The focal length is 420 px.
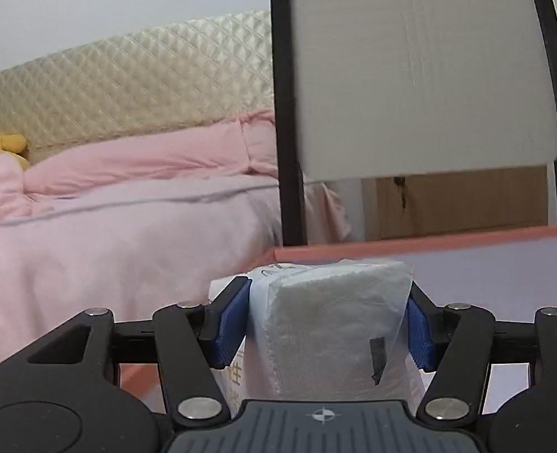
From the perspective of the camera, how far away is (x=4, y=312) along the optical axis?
0.480 ft

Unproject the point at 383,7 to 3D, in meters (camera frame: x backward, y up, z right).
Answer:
(-0.405, 0.239, 0.112)

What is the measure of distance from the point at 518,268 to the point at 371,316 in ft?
1.026

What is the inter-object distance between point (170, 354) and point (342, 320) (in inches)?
2.11

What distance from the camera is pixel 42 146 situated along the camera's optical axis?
49.12 inches

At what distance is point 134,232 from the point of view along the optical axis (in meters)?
0.272

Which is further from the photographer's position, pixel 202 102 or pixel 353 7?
pixel 202 102

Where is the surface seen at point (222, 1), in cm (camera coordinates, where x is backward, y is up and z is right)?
(-119.3, 70.3, -19.4)

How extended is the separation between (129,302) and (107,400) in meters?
0.145

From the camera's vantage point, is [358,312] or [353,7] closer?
[358,312]

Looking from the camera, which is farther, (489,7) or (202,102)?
(202,102)

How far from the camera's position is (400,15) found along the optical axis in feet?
1.319

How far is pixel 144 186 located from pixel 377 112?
28.6cm

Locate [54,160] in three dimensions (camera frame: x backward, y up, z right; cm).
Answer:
(-88.6, 14.1, -53.4)

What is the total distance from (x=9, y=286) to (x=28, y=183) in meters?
0.824

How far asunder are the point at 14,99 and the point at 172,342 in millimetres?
1576

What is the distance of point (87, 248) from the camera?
225 mm

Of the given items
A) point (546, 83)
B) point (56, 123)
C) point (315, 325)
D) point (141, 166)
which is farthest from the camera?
point (56, 123)

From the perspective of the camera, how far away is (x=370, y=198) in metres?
0.892

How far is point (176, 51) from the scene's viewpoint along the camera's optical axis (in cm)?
115.7

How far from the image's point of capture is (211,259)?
30.9 centimetres

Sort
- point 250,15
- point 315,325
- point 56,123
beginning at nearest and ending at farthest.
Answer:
1. point 315,325
2. point 250,15
3. point 56,123

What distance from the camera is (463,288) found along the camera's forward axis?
37.2 centimetres
